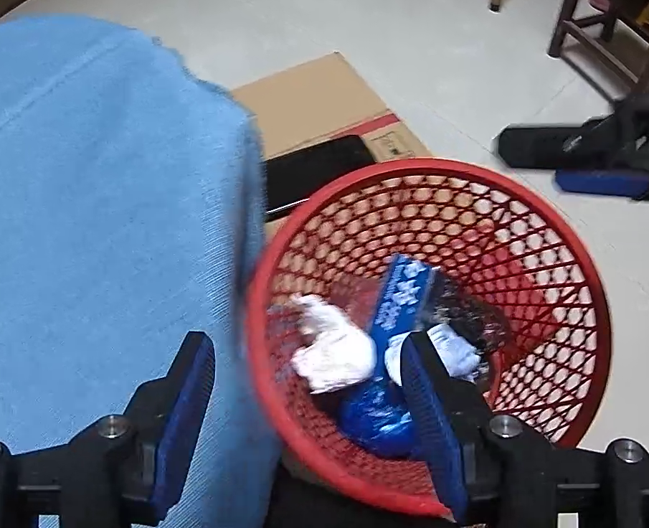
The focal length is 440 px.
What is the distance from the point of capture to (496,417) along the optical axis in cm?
7.9

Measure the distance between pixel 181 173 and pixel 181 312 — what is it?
92 millimetres

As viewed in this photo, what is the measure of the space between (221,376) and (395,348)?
0.437 ft

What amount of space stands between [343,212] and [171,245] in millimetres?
137

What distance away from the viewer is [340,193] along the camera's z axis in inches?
12.14

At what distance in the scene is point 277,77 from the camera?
0.548 metres

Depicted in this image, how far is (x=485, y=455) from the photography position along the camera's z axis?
0.072 metres

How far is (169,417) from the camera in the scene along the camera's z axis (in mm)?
78

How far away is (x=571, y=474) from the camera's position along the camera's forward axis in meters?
0.066

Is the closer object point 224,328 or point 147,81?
point 224,328

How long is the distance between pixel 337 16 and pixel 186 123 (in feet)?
4.318

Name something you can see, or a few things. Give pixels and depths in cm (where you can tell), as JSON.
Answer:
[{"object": "knotted light blue mask", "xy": [456, 350], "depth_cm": 30.9}, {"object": "red mesh basket", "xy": [448, 167]}, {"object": "blue box", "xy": [401, 298], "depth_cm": 31.8}, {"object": "blue round table", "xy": [17, 204], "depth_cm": 25.9}, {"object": "white crumpled paper wad", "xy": [330, 354], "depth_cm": 30.0}]

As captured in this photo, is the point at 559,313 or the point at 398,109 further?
the point at 398,109

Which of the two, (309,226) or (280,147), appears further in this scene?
(280,147)

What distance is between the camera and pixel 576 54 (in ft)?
4.005

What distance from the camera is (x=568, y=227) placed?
0.936 feet

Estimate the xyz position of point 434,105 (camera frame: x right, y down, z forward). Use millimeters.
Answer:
(307, -430, 1126)

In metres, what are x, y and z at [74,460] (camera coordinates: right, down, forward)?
(-0.043, 0.035, 0.063)
